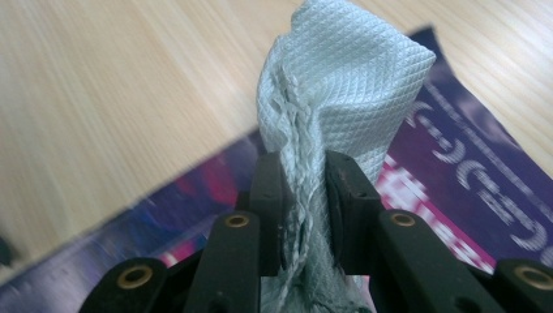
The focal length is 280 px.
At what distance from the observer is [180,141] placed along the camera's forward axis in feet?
0.431

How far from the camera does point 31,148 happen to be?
0.128 metres

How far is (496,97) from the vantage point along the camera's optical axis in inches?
5.81

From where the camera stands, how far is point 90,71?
14.4 cm

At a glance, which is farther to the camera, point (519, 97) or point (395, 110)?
point (519, 97)

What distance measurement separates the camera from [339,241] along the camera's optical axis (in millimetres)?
76

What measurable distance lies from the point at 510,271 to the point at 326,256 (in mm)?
40

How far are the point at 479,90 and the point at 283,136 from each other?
0.122 metres

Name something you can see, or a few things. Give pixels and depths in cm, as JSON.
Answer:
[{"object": "cloth", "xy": [339, 85], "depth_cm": 9.7}, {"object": "cover", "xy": [471, 189], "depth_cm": 11.7}]

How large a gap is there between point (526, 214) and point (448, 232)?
35 mm

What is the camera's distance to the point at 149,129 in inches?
5.24

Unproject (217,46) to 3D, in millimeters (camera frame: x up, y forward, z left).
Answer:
(59, 152, 32)

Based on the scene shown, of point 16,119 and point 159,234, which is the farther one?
point 16,119

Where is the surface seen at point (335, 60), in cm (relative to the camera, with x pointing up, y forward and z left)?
(3.4, 10.0, -2.1)

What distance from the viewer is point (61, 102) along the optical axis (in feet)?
0.450

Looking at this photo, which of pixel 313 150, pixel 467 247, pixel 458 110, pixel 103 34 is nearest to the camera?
pixel 313 150

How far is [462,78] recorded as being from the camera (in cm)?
15.1

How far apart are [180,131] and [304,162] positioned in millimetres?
72
